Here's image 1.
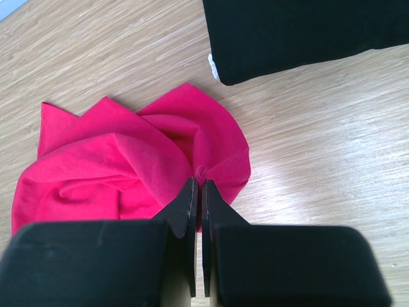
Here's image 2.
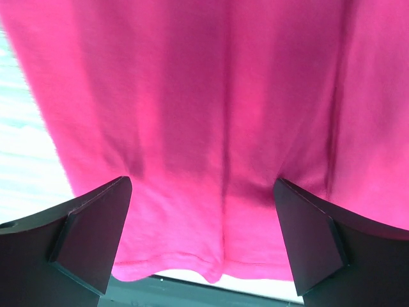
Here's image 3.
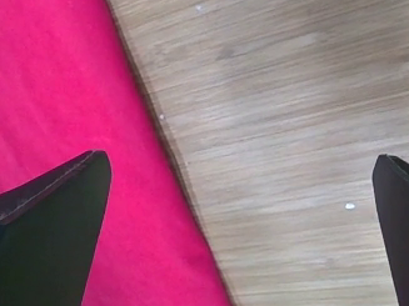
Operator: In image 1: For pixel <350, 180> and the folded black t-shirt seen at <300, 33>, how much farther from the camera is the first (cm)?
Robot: 4.5 cm
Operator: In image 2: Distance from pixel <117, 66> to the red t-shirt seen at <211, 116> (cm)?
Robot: 5.1 cm
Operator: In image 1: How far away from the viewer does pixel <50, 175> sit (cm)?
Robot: 34.7 cm
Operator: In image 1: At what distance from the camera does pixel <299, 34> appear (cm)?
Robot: 21.7 cm
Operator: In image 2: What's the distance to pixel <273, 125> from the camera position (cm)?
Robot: 12.5 cm
